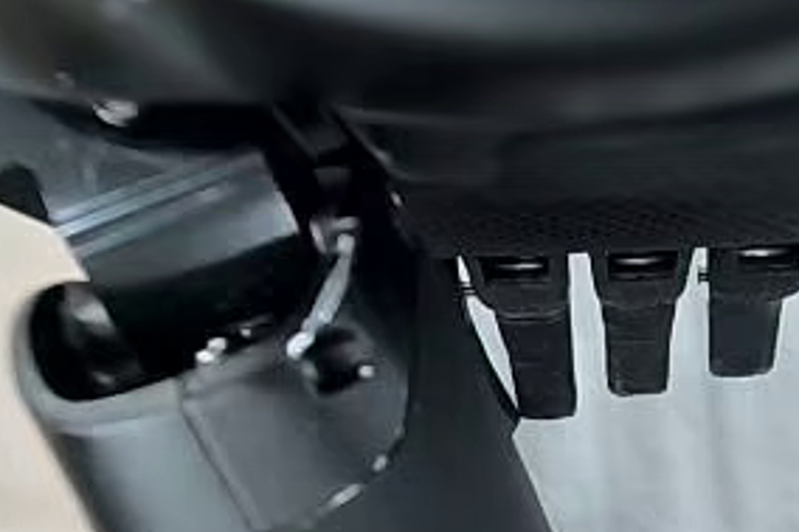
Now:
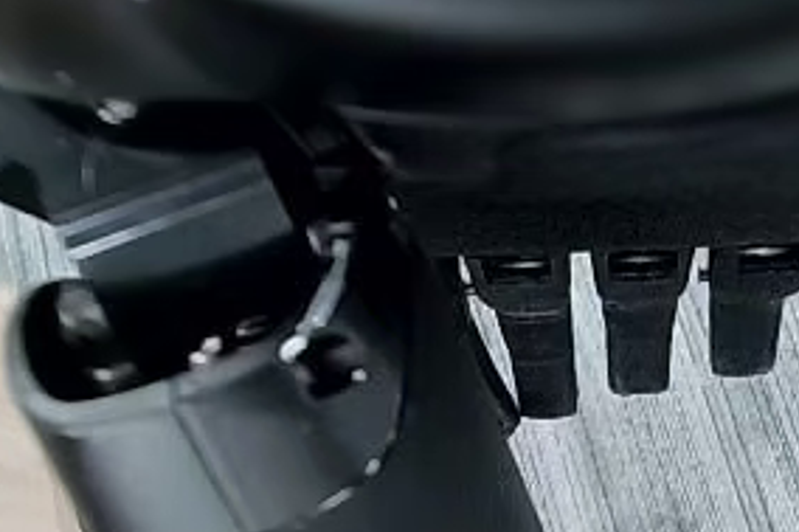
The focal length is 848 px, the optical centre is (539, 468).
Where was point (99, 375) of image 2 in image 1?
on the gripper
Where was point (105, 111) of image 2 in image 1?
on the gripper
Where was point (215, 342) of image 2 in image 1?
on the gripper
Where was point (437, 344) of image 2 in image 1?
on the gripper
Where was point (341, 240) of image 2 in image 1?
on the gripper
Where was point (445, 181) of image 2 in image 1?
on the gripper
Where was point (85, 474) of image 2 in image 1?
on the gripper
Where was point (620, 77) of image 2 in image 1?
on the gripper
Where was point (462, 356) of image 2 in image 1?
on the gripper
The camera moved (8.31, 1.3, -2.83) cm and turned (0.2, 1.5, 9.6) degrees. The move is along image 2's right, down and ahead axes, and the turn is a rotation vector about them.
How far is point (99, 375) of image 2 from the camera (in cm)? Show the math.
Match in image 1: it moves with the camera, so can't triangulate
Depth by eye ≈ 6.4 cm
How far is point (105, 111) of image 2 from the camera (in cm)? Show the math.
Match in image 1: it moves with the camera, so can't triangulate
Depth by eye ≈ 5.2 cm
